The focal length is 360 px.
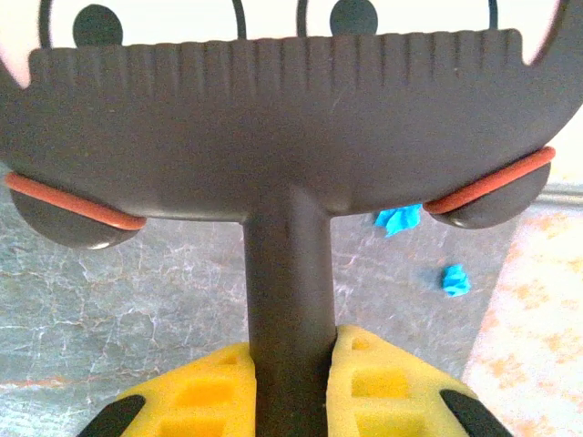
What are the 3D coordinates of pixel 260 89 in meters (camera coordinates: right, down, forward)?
(-0.005, -0.024, 0.065)

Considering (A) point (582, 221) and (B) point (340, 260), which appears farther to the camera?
(A) point (582, 221)

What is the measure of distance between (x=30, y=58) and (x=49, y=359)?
17.7cm

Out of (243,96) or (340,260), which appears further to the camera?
(340,260)

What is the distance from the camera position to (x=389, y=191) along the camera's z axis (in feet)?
0.247

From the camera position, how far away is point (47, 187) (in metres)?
0.072

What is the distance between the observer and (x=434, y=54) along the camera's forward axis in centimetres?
6.5

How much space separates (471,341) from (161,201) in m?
0.606

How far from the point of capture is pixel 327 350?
7.9 cm

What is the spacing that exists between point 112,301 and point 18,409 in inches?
2.56

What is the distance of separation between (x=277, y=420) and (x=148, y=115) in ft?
0.218

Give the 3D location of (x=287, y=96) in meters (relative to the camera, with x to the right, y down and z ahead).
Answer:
(0.000, -0.023, 0.066)

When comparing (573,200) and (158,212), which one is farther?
(573,200)

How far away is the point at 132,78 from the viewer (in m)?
0.063

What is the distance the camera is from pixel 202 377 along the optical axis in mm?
72

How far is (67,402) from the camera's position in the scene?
19.3 cm

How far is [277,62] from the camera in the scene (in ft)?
0.210
